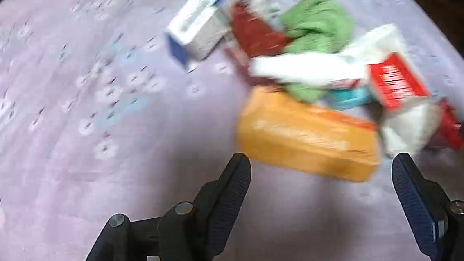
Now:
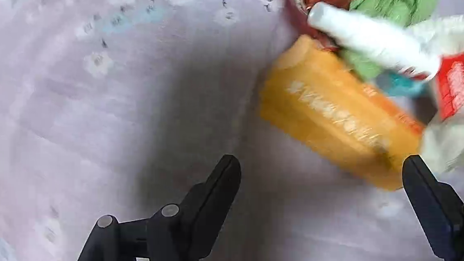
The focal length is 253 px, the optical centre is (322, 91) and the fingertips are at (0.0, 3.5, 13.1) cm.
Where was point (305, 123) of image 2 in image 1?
[276, 149]
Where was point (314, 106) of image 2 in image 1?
[279, 134]
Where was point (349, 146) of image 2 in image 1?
[316, 155]
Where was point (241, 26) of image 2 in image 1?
[207, 94]
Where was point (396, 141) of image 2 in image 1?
[353, 141]
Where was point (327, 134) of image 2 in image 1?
[296, 152]
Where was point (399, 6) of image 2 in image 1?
[321, 38]
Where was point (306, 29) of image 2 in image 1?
[255, 80]
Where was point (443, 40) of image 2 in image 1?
[372, 51]
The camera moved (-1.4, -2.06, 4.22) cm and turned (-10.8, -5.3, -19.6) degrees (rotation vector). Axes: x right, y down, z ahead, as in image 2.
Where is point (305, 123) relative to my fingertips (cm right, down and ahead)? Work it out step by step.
Same point in image 1: (276, 149)
Lens distortion: small
With the camera's turn undone = (276, 149) rotated by (10.8, 5.3, 19.6) degrees = (292, 87)
Shift in y = 87 - 123 = -36 px
Pixels from centre = 87 - 91 = -4 px
Depth = (focal length * move down - pixels from centre * move ahead) / shift = (253 * (-2.06) - (-4) * 4.22) / (-36) = (-521.18 - (-16.88)) / (-36) = -504.3 / (-36) = 14.0 cm
Right of the camera = (x - centre x) * depth / focal length = (305 - 322) * 14.0 / 253 = -0.9 cm
Down from the camera = (y - centre y) * depth / focal length = (123 - 91) * 14.0 / 253 = 1.8 cm
From the fingertips = (right, down, depth) - fingertips = (-0.9, 1.8, 14.0) - (0.0, 3.5, 13.1) = (-0.9, -1.7, 0.9) cm
Between the fingers? maybe
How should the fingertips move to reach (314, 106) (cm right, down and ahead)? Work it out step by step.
Same point in image 1: (279, 134)
Lens distortion: small
With the camera's turn undone = (279, 134) rotated by (10.8, 5.3, 19.6) degrees = (299, 74)
Shift in y = 74 - 106 = -32 px
Pixels from centre = 74 - 91 = -17 px
Depth = (focal length * move down - pixels from centre * move ahead) / shift = (253 * (-2.06) - (-17) * 4.22) / (-32) = (-521.18 - (-71.74)) / (-32) = -449.44 / (-32) = 14.0 cm
Right of the camera = (x - centre x) * depth / focal length = (314 - 322) * 14.0 / 253 = -0.4 cm
Down from the camera = (y - centre y) * depth / focal length = (106 - 91) * 14.0 / 253 = 0.8 cm
From the fingertips = (right, down, depth) - fingertips = (-0.4, 0.8, 14.0) - (0.0, 3.5, 13.1) = (-0.4, -2.7, 0.9) cm
Between the fingers? no
